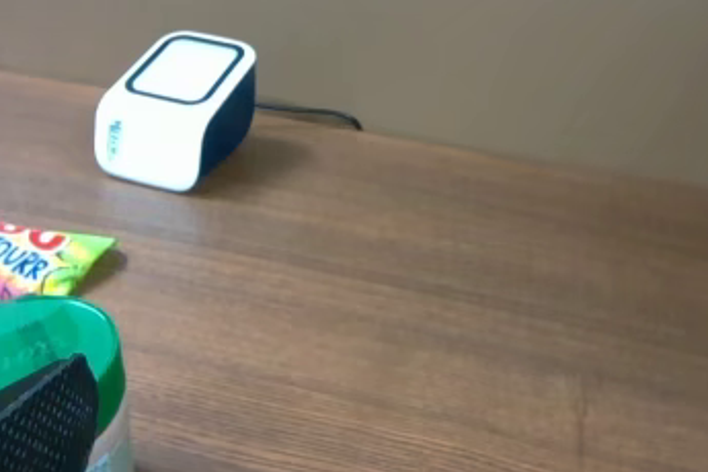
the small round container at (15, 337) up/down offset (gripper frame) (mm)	down by 86
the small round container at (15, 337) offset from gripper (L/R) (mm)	left by 142
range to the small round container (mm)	233
